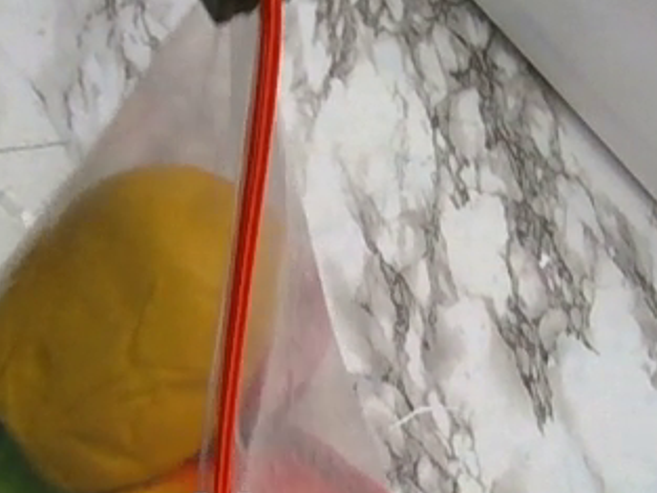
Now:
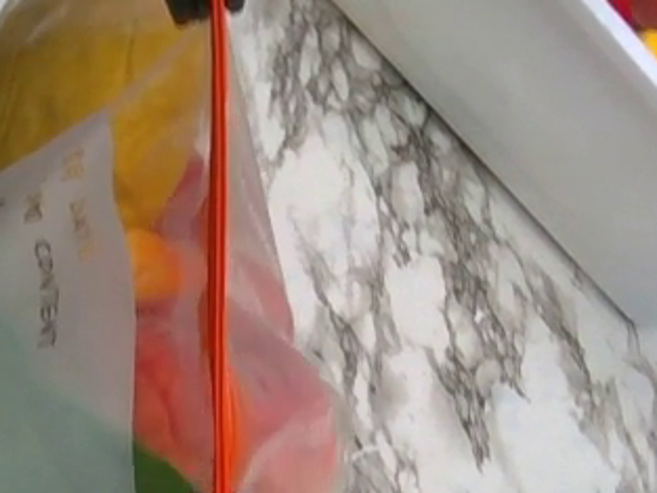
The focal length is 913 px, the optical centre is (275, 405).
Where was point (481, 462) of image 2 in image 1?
[543, 422]
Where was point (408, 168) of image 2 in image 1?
[468, 96]
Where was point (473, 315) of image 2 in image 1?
[537, 260]
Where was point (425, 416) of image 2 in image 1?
[482, 373]
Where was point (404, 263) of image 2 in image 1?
[462, 204]
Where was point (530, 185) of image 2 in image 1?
[605, 113]
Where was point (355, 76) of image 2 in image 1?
out of view
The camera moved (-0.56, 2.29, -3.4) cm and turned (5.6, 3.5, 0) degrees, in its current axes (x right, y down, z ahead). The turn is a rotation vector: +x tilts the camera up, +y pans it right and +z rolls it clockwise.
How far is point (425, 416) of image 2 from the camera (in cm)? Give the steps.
Match in image 1: (482, 373)
Lens distortion: small
Corrected for the turn = (482, 373) rotated by (-5.6, -3.5, 0) degrees = (424, 462)
Shift in y = 462 − 416 = 46 px
Pixels from centre = 462 − 405 = 57 px
Depth = (focal length × move down − pixels from centre × move ahead) / shift = (913 × 2.29 − 57 × (-3.4)) / 46 = (2090.77 − (-193.8)) / 46 = 2284.57 / 46 = 49.7 cm
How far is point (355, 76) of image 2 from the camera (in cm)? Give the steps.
Match in image 1: out of view, so can't triangulate
Depth ≈ 53.8 cm
